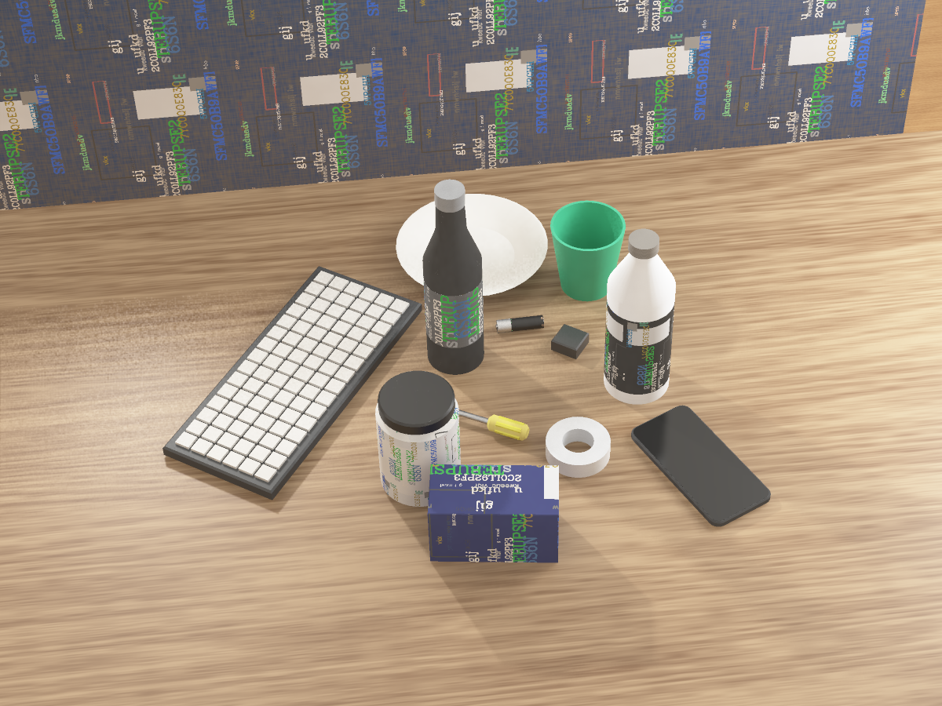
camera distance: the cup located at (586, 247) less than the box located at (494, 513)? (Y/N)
N
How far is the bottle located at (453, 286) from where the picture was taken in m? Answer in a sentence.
Along the camera's viewing axis, the bottle located at (453, 286) is 2.0m out.
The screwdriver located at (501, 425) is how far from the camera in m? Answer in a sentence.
The scene depth at the screwdriver located at (501, 425) is 2.0m.
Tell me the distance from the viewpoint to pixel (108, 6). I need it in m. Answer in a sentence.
The distance from the camera to pixel (108, 6) is 2.3m.
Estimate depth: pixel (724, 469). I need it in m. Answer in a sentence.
In this image, the depth of pixel (724, 469) is roughly 2.0m.
